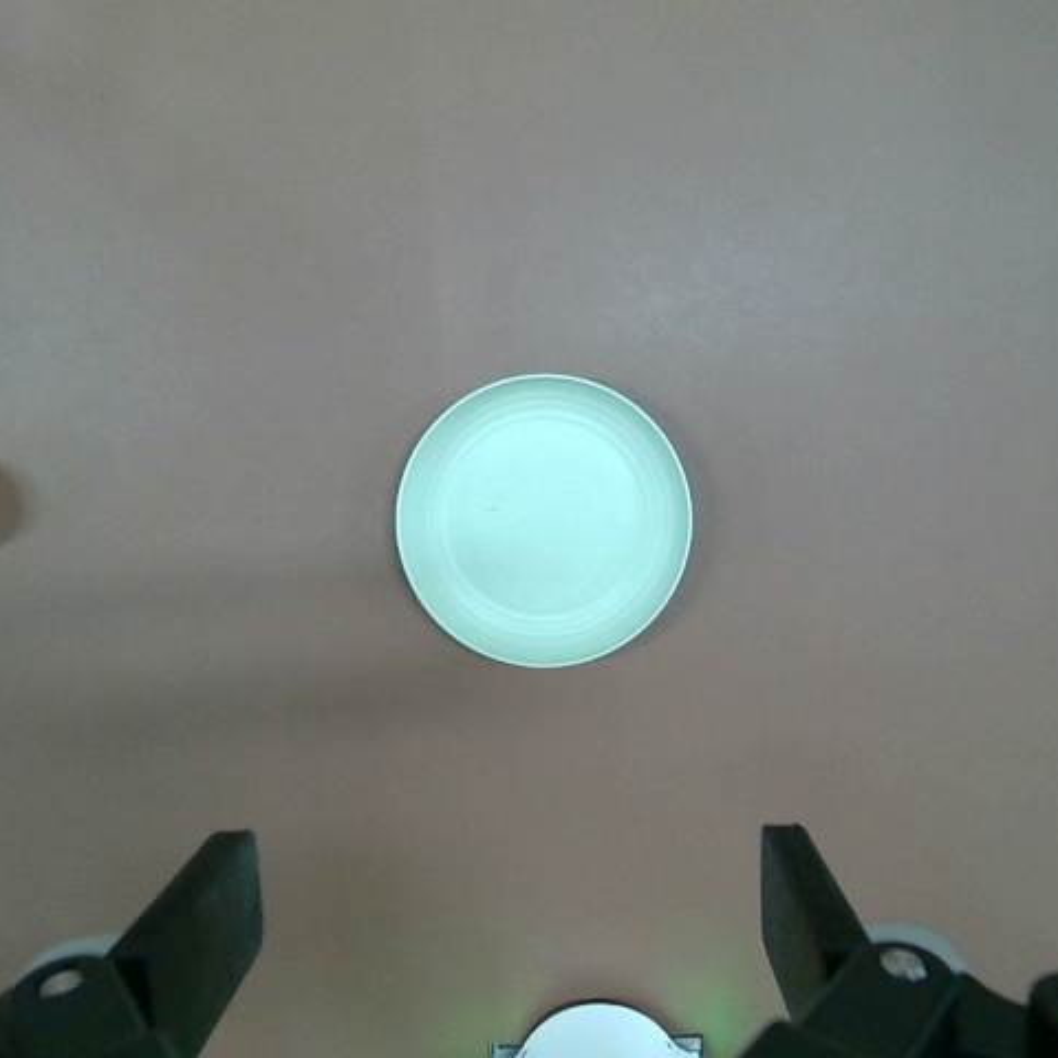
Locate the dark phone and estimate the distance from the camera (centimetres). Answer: There isn't a dark phone in this view.
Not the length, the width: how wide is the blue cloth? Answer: There isn't a blue cloth in this view.
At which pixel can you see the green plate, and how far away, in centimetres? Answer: (545, 521), 66.8 cm
